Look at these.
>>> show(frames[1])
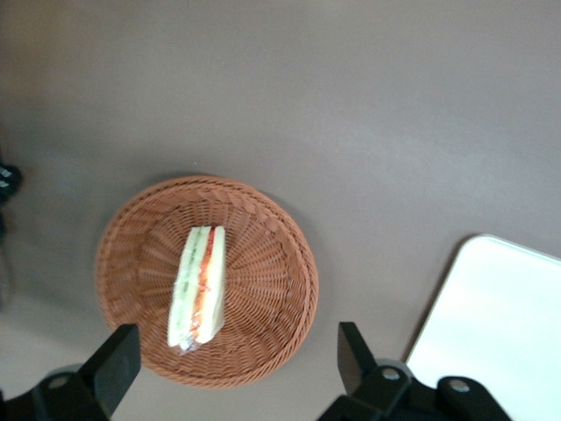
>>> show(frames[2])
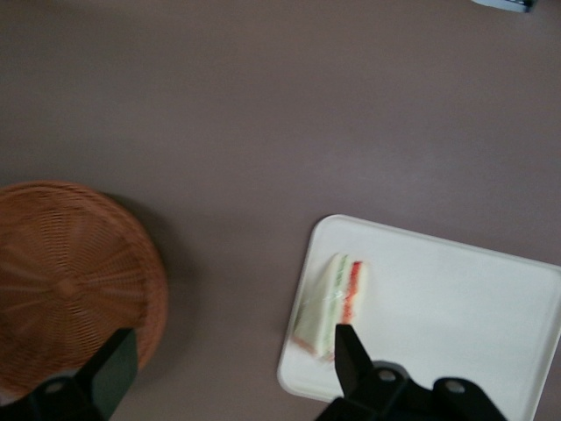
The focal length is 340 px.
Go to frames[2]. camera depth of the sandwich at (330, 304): 47.4 centimeters
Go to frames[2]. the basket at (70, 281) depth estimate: 47.0 centimeters
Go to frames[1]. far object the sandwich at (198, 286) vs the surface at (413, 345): the surface at (413, 345)
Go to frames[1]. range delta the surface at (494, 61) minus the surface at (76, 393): 32.5 centimeters
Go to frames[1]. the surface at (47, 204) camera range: 48.5 centimeters
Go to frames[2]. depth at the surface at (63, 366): 46.6 centimeters
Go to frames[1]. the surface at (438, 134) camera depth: 44.1 centimeters
